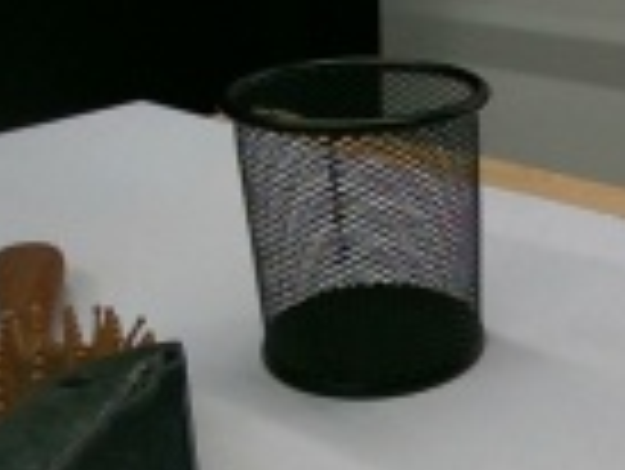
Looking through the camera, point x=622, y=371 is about 34.0 cm away.
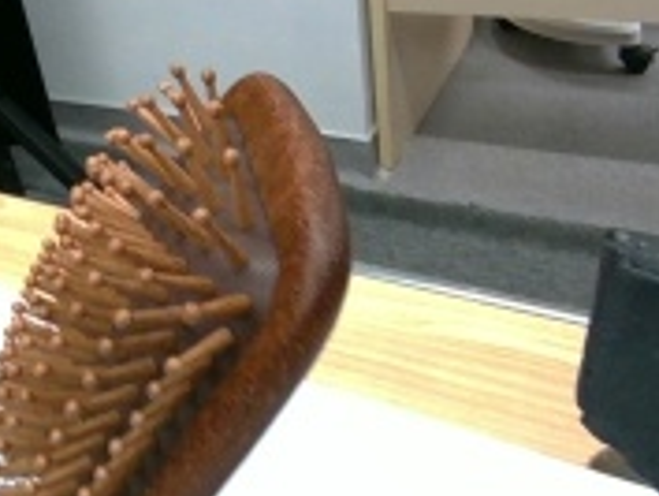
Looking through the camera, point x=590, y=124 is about 169.0 cm away.
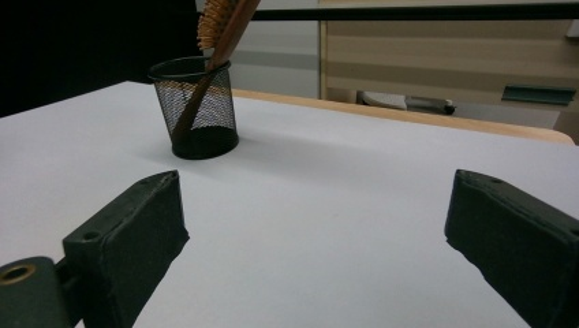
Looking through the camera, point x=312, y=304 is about 17.8 cm away.
